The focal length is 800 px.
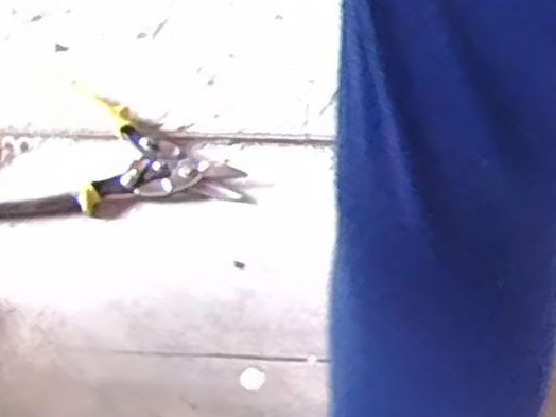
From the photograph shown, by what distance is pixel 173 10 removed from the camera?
3.157 ft

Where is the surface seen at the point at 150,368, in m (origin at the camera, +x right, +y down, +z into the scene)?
(-0.101, 0.127, 0.650)

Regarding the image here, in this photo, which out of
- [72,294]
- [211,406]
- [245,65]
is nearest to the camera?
[211,406]

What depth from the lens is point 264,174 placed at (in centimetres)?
77.7

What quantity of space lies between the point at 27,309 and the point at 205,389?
174 mm

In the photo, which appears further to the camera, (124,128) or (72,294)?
(124,128)

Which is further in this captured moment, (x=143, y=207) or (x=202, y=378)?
(x=143, y=207)

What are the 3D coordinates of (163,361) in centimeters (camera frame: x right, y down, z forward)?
(-9.0, 12.2, 65.2)

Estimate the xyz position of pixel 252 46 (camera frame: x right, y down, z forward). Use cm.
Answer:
(-2.8, -18.1, 90.5)

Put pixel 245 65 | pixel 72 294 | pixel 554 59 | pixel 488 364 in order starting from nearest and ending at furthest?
pixel 554 59 < pixel 488 364 < pixel 72 294 < pixel 245 65

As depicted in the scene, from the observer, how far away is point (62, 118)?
2.745 ft

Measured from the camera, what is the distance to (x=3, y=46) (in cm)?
92.0

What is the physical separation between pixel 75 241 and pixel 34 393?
152 mm

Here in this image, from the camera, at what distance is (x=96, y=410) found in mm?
630

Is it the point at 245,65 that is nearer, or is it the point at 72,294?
the point at 72,294

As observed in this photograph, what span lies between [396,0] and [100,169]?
2.131 feet

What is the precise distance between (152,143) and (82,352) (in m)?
0.225

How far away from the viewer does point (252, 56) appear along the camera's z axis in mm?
890

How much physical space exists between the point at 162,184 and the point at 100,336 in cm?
15.9

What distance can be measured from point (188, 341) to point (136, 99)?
289 millimetres

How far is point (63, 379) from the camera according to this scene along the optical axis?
0.652 meters

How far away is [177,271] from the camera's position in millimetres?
706

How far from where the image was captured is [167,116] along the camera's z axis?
822mm
